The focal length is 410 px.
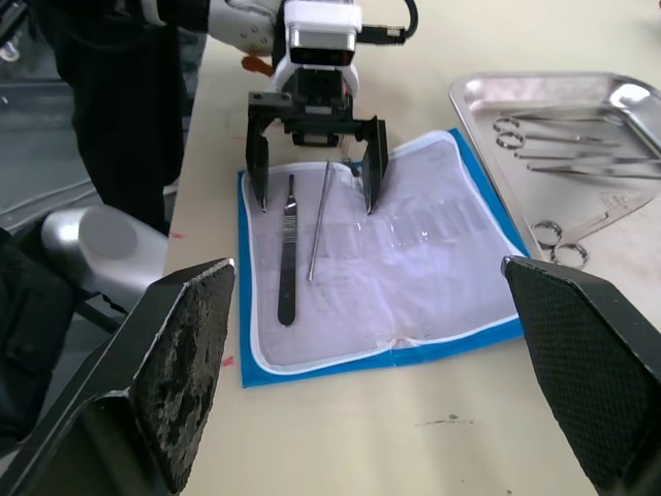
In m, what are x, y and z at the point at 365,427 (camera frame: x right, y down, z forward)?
(0.018, 0.094, 0.209)

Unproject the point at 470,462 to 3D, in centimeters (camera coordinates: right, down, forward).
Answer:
(7.0, 10.8, 19.9)

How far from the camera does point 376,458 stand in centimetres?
20.0

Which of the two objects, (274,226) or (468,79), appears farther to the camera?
(468,79)

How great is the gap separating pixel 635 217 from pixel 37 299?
50.2cm

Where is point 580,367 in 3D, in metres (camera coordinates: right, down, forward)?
(0.044, 0.021, 0.070)

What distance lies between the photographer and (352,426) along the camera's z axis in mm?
209

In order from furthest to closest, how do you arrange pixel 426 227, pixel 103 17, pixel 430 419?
1. pixel 103 17
2. pixel 426 227
3. pixel 430 419

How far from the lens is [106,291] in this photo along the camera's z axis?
16.76 inches

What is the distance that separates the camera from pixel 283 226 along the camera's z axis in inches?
11.23

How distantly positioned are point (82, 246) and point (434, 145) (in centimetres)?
34.6

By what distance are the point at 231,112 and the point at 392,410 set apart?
0.293 metres

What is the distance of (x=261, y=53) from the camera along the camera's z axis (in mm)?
348

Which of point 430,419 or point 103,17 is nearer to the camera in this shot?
point 430,419

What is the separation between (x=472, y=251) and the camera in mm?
263

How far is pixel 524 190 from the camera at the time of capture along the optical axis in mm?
315

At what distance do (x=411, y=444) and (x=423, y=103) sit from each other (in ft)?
0.988

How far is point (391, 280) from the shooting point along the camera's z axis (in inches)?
10.15

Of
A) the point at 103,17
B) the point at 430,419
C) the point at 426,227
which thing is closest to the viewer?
the point at 430,419

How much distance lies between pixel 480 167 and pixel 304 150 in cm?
14.3

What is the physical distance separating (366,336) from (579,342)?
170 mm

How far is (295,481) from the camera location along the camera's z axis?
194mm

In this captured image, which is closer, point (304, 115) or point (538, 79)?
point (304, 115)
